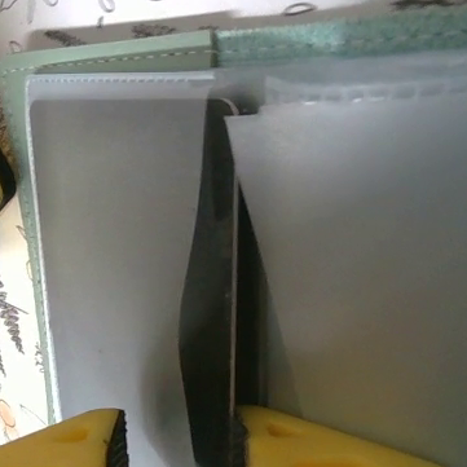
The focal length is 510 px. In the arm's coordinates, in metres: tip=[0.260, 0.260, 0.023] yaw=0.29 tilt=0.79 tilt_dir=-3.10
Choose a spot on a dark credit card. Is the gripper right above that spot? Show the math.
Dark credit card: at (208, 316)
Where the gripper would land: (192, 421)
Gap right in the image ≈ 0.004 m
Gap up in the image ≈ 0.023 m
Image right, in the arm's axes = (cos(yaw), sin(yaw)) = (cos(0.29), sin(0.29)) = (0.958, 0.286)
Image up, in the arm's axes = (-sin(yaw), cos(yaw)) = (-0.286, 0.958)
Move = gap right × image right + gap up × image up = 0.004 × (0.958, 0.286) + 0.023 × (-0.286, 0.958) = (-0.003, 0.023) m
Goal = tip + move = (0.260, 0.260) + (-0.003, 0.023) = (0.257, 0.283) m
Length of the move = √((-0.003)² + 0.023²) = 0.023 m
Lined up (within 0.02 m)? 0.023 ≥ 0.02, so no
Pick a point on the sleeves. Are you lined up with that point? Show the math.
Sleeves: at (117, 251)
Where the gripper would land: (192, 421)
Gap right in the image ≈ -0.023 m
Gap up in the image ≈ 0.029 m
Image right, in the arm's axes = (cos(yaw), sin(yaw)) = (cos(0.29), sin(0.29)) = (0.958, 0.286)
Image up, in the arm's axes = (-sin(yaw), cos(yaw)) = (-0.286, 0.958)
Move = gap right × image right + gap up × image up = -0.023 × (0.958, 0.286) + 0.029 × (-0.286, 0.958) = (-0.030, 0.021) m
Goal = tip + move = (0.260, 0.260) + (-0.030, 0.021) = (0.230, 0.281) m
Length of the move = √((-0.030)² + 0.021²) = 0.037 m
Lined up (within 0.02 m)? 0.037 ≥ 0.02, so no
